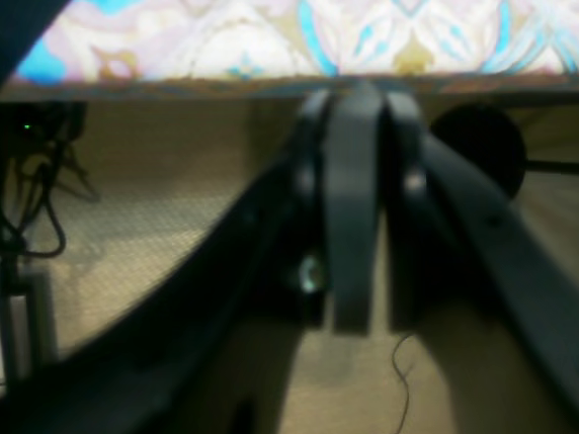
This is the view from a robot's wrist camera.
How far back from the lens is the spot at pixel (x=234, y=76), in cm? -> 19.3
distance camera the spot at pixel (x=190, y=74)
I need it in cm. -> 19.0
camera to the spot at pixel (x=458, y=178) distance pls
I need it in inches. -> 3.4
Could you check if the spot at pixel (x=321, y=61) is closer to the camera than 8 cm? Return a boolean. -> False
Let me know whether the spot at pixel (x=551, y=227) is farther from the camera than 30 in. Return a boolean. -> True
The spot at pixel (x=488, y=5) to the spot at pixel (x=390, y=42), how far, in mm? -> 46
